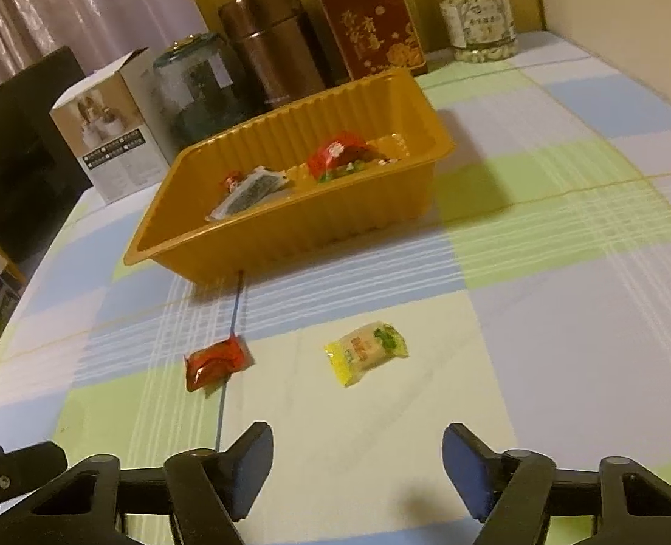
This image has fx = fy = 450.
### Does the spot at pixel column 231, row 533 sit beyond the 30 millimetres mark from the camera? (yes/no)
Yes.

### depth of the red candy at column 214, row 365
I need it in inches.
11.7

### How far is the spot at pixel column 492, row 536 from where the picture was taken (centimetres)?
5.8

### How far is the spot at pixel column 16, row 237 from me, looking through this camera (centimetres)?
88.7

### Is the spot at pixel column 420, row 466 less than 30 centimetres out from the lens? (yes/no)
Yes.

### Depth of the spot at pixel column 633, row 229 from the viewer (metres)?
0.268

